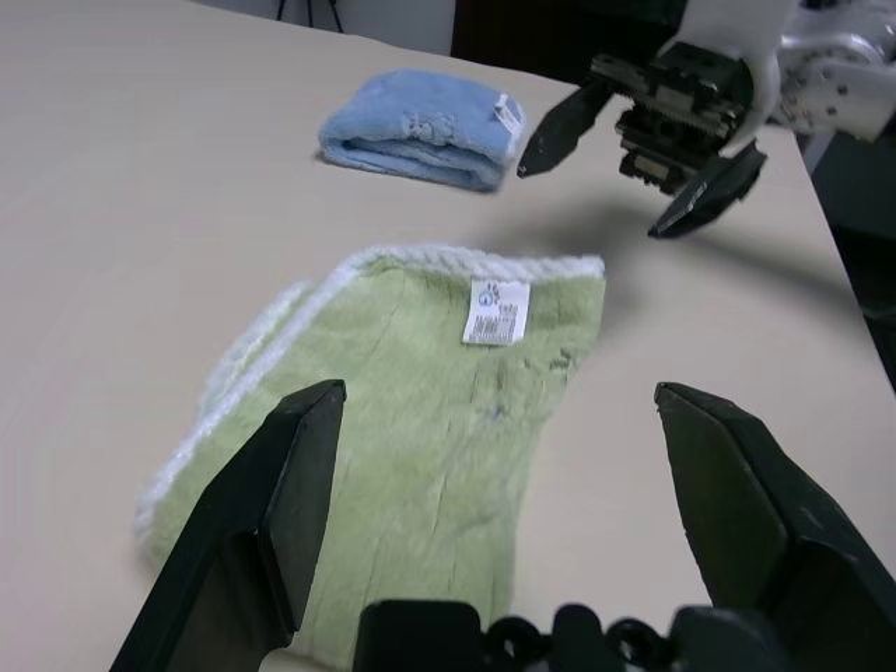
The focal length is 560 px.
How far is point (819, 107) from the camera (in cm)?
33.9
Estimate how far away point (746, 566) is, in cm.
8.2
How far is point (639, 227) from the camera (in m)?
0.45
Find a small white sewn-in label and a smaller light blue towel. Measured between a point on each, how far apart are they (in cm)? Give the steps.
Small white sewn-in label: pixel (499, 304), depth ≈ 24.2 cm
Smaller light blue towel: pixel (434, 126), depth ≈ 43.7 cm
Offset across the image ≈ 15.9 cm
Depth offset = 43.7 - 24.2 = 19.5 cm
Distance = √(offset across the image² + depth offset²) = √(15.9² + 19.5²) = 25.2 cm
